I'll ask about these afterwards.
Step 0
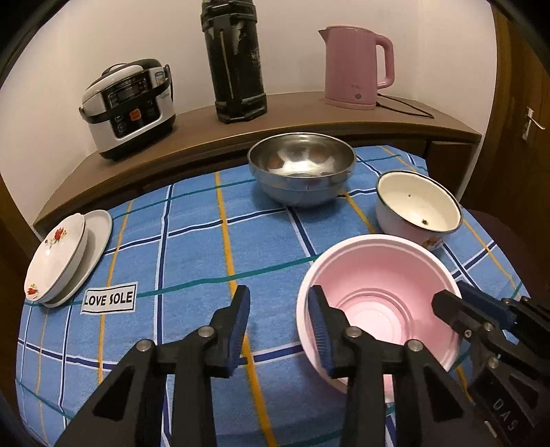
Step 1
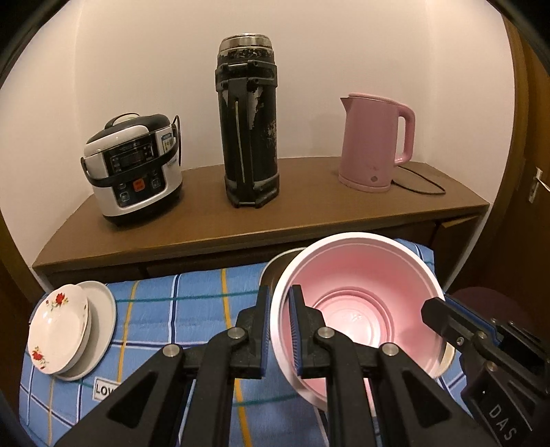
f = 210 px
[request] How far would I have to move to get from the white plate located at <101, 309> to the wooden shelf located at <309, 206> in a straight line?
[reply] about 0.427 m
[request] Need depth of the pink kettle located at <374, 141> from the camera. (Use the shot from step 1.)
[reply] about 0.405 m
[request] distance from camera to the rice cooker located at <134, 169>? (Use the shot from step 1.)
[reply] about 0.298 m
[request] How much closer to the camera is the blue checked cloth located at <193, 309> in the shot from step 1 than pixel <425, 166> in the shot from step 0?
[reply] 0.092 m
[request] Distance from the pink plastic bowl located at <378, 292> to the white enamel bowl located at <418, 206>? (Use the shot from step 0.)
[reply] about 0.148 m
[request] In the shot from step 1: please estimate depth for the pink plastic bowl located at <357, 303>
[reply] about 0.157 m
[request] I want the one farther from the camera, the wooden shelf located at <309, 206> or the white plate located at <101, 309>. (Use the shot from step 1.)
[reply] the wooden shelf
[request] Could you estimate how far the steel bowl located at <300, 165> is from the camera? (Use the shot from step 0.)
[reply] about 0.274 m
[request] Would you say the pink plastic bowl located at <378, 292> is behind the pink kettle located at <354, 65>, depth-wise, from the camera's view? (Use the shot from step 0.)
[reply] no
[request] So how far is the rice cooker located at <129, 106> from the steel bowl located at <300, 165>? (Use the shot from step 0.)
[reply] about 0.349 m
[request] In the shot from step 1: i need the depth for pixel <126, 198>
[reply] about 0.316 m
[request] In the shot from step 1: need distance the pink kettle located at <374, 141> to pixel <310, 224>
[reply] about 0.257 m
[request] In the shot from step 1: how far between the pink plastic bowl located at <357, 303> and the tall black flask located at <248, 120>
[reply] about 0.297 m
